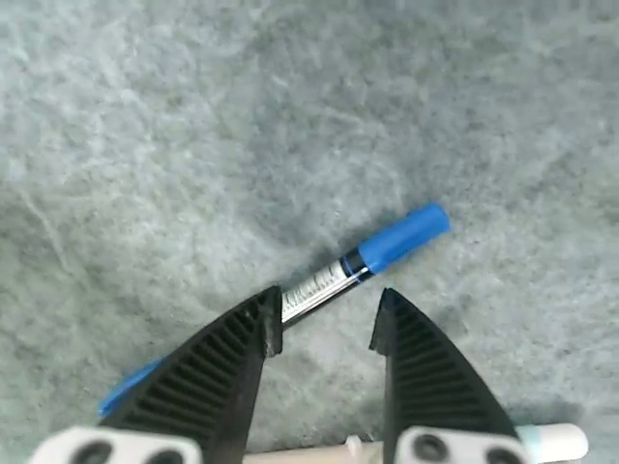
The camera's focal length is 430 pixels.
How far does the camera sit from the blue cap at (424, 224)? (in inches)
Approximately 4.8 in.
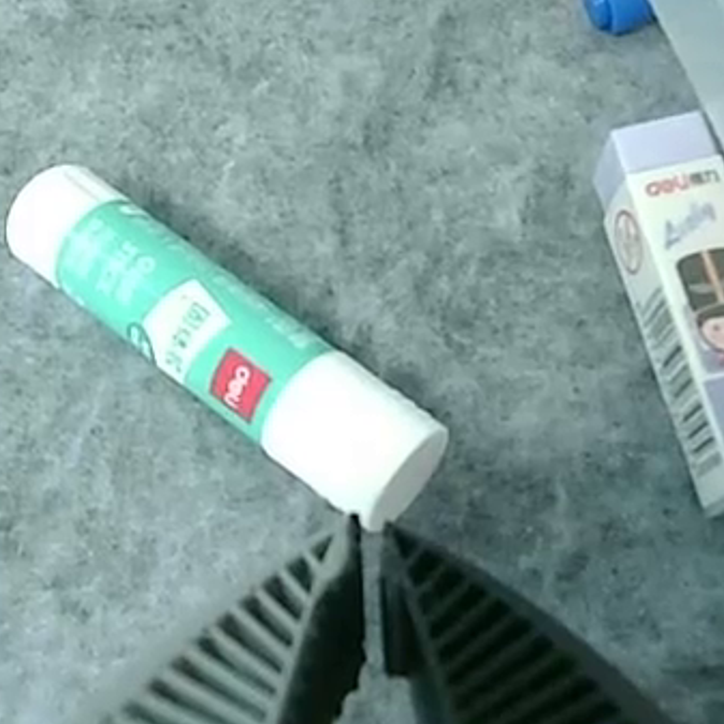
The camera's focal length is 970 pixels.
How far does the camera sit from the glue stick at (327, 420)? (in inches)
Approximately 6.0 in.
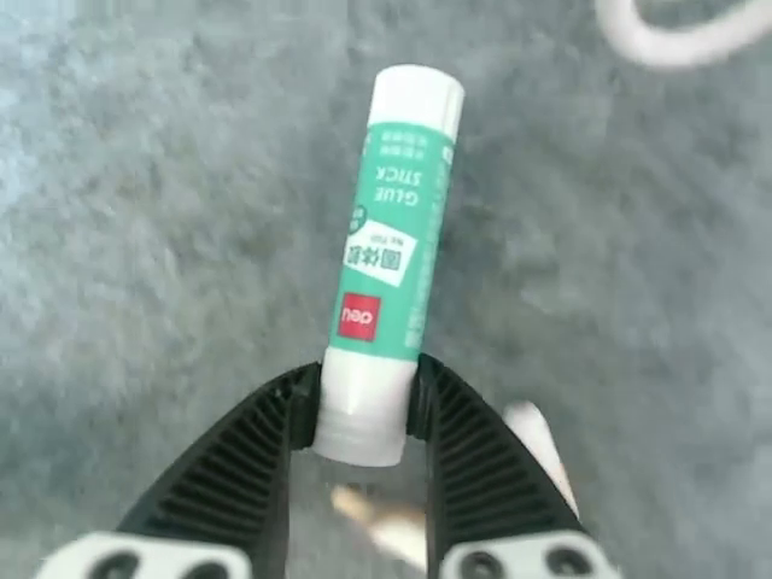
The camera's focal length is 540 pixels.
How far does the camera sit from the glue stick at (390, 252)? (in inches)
Approximately 4.7 in.
